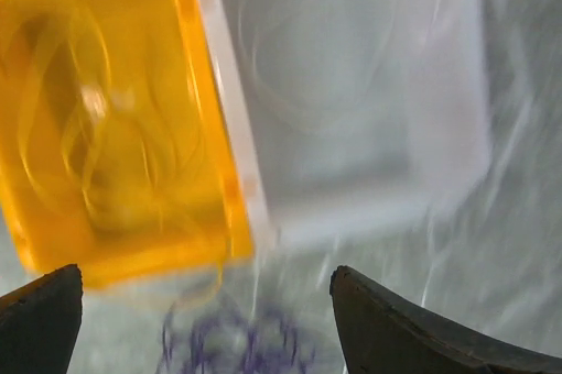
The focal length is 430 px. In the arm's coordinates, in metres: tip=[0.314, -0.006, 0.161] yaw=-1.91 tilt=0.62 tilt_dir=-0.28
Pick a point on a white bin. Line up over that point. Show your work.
White bin: pixel (347, 63)
Where the gripper would land: (219, 223)
Gap right in the image: about 0.075 m
Gap up in the image: about 0.084 m
Image right, in the arm's axes = (cos(yaw), sin(yaw)) = (cos(-1.91), sin(-1.91)) = (-0.333, -0.943)
Image up, in the arm's axes = (-sin(yaw), cos(yaw)) = (0.943, -0.333)
Move = gap right * image right + gap up * image up = 0.075 * (-0.333, -0.943) + 0.084 * (0.943, -0.333) = (0.054, -0.099) m
New position = tip + move = (0.314, -0.006) + (0.054, -0.099) = (0.368, -0.105) m
Length of the move = sqrt(0.054^2 + (-0.099)^2) = 0.113 m
Lined up before the move (within 0.02 m)? 0.113 >= 0.02, so no
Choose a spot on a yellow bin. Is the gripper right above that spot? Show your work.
Yellow bin: pixel (77, 59)
Where the gripper would land: (219, 223)
Gap right in the image: about -0.092 m
Gap up in the image: about 0.086 m
Image right, in the arm's axes = (cos(yaw), sin(yaw)) = (cos(-1.91), sin(-1.91)) = (-0.333, -0.943)
Image up, in the arm's axes = (-sin(yaw), cos(yaw)) = (0.943, -0.333)
Move = gap right * image right + gap up * image up = -0.092 * (-0.333, -0.943) + 0.086 * (0.943, -0.333) = (0.112, 0.058) m
New position = tip + move = (0.314, -0.006) + (0.112, 0.058) = (0.426, 0.052) m
Length of the move = sqrt(0.112^2 + 0.058^2) = 0.126 m
Lined up (within 0.02 m)? 0.126 >= 0.02, so no
